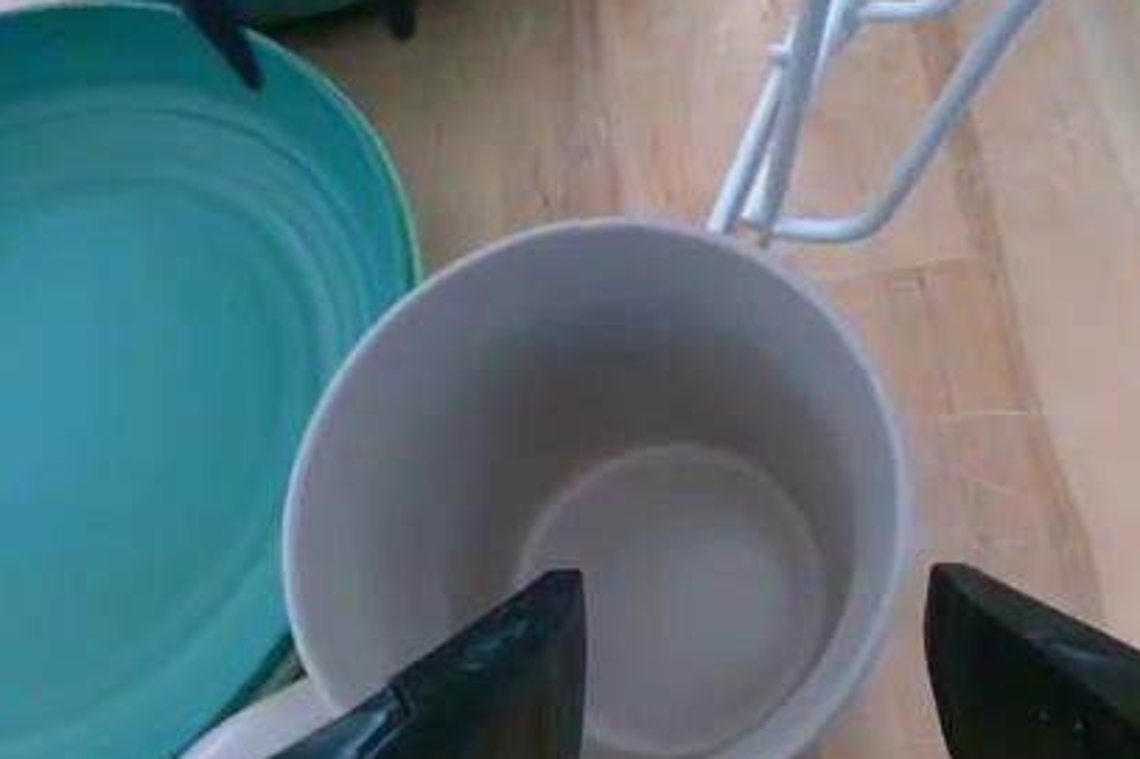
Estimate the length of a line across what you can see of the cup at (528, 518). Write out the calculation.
True size: about 10.3 cm
Edges: (289, 493), (899, 557)
Size in pixels = sqrt((899 - 289)^2 + (557 - 493)^2) = 613 px
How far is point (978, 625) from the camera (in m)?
0.090
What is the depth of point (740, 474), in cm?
23.5
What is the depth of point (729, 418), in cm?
21.2
